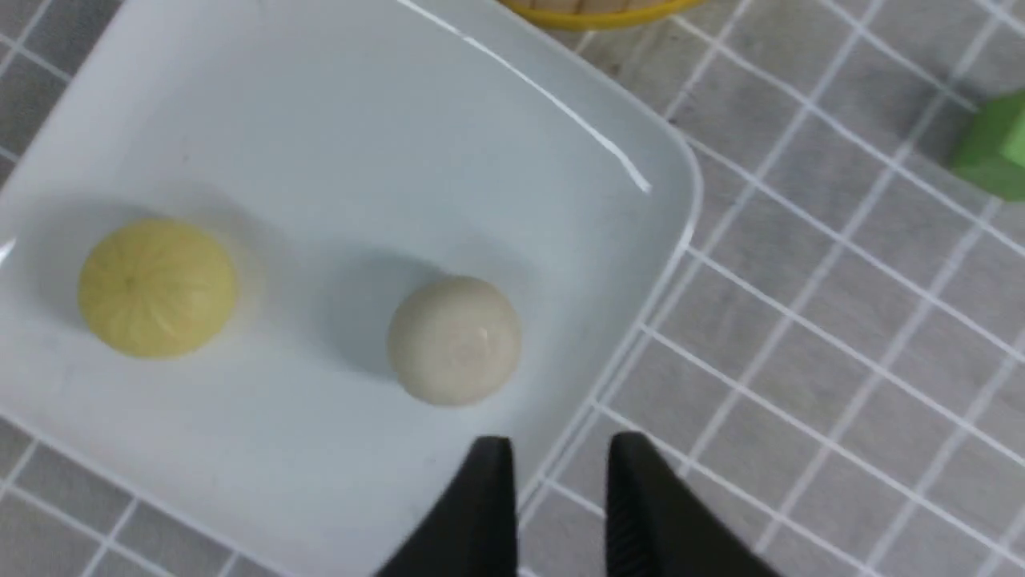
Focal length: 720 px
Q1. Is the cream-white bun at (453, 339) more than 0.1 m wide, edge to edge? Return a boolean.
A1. False

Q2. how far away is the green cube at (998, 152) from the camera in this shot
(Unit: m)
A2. Approximately 0.279 m.

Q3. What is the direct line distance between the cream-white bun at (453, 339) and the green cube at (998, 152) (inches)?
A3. Approximately 8.7 in.

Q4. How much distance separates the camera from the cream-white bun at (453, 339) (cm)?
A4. Approximately 26.1 cm.

